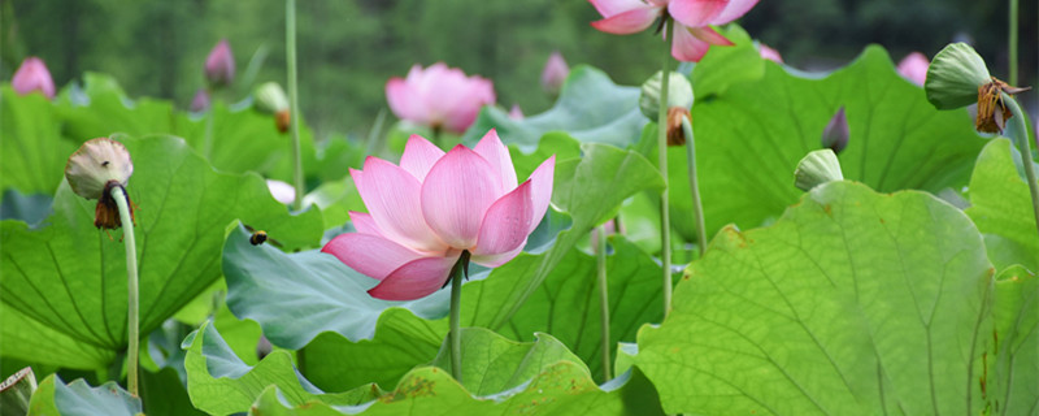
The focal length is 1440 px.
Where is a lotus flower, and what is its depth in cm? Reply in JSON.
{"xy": [440, 213], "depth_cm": 109.1}
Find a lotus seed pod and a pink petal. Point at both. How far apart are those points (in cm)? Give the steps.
Lotus seed pod: at (955, 77), depth ≈ 116.6 cm
Pink petal: at (459, 195), depth ≈ 108.8 cm
Gap in the image plane ≈ 41.1 cm
Depth gap = 116.6 - 108.8 = 7.8 cm
Distance = √(gap in the image plane² + depth gap²) = √(41.1² + 7.8²) = 41.8 cm
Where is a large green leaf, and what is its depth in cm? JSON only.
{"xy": [794, 130], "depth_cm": 180.2}
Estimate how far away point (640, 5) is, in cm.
130.9
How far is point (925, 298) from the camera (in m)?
1.086
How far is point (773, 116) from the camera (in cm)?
180.5
